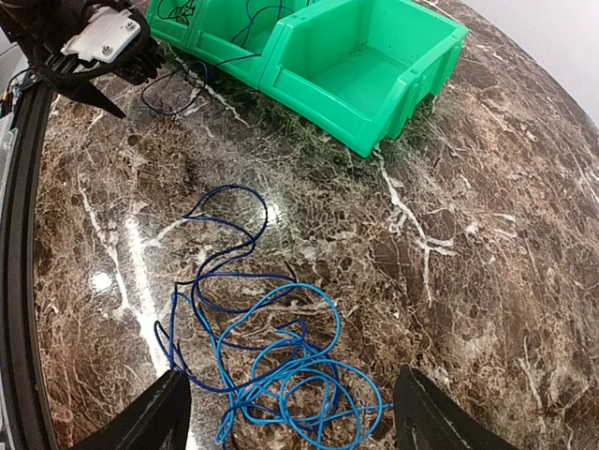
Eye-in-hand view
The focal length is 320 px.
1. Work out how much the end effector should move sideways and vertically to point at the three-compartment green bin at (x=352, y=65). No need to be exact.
3 inches to the right and 4 inches up.
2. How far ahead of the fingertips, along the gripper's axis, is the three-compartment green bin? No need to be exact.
Around 12 inches.
